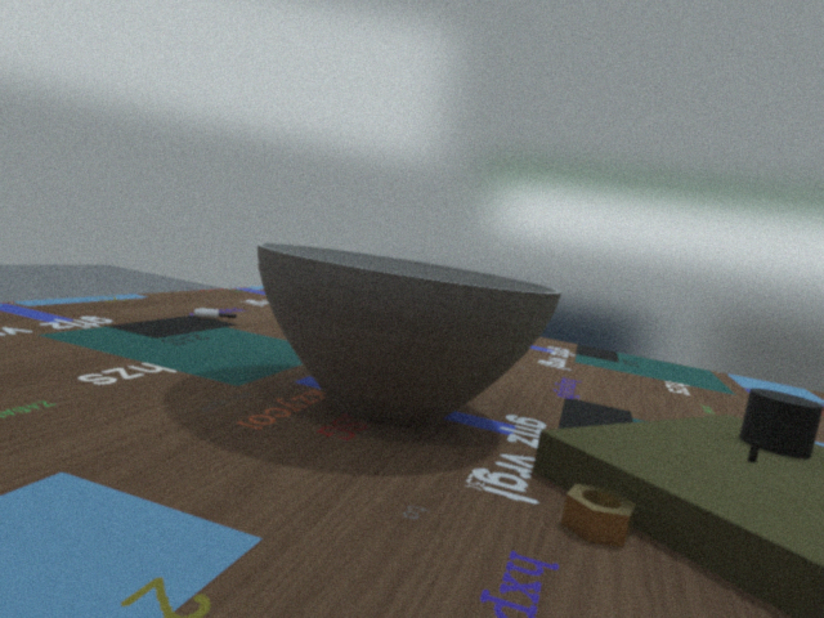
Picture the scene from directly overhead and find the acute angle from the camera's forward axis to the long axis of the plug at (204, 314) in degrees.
65 degrees.
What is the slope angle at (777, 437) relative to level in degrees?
90 degrees.
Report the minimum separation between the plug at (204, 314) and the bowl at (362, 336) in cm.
19.3 cm.
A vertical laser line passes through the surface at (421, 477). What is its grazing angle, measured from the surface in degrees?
90 degrees.
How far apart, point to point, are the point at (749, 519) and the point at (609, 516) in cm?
5.2 cm.
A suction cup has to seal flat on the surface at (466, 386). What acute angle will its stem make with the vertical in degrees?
51 degrees.
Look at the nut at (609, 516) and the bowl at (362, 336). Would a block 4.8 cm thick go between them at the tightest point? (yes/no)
Yes.
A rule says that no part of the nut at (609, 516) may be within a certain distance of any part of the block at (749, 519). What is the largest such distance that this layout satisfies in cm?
0.6 cm.
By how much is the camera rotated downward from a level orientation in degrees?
7 degrees.
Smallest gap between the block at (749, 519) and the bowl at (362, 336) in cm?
4.0 cm.
